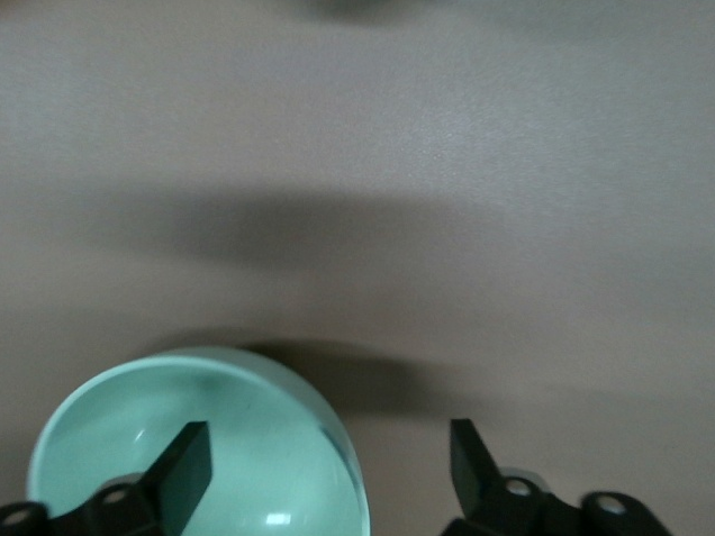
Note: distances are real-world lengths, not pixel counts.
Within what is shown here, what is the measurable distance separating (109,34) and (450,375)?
0.212m

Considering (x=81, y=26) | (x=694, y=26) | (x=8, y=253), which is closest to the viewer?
(x=694, y=26)

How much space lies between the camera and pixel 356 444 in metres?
0.210

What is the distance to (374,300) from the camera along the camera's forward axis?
0.644 ft

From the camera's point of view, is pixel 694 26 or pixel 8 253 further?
pixel 8 253

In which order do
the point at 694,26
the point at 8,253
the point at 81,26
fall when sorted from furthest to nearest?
the point at 8,253
the point at 81,26
the point at 694,26

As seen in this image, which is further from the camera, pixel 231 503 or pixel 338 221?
pixel 231 503

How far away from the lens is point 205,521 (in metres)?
0.212

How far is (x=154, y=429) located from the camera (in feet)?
0.680

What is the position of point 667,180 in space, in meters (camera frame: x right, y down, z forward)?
(0.127, -0.036, 0.176)

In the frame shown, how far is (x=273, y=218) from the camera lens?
194 millimetres

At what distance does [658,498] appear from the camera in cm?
20.1

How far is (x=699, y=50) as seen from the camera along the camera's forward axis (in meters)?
0.166

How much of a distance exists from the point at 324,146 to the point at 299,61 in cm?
3.6

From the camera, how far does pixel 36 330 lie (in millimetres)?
215

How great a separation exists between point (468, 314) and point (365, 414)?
6.8 centimetres

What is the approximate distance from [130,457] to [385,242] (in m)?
0.158

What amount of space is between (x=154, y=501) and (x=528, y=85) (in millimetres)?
192

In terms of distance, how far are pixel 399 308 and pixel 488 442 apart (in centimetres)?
7.7

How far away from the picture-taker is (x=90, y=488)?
194 mm

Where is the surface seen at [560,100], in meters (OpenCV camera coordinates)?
(0.082, -0.068, 0.174)

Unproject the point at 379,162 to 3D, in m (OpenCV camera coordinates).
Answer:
(0.009, -0.045, 0.185)
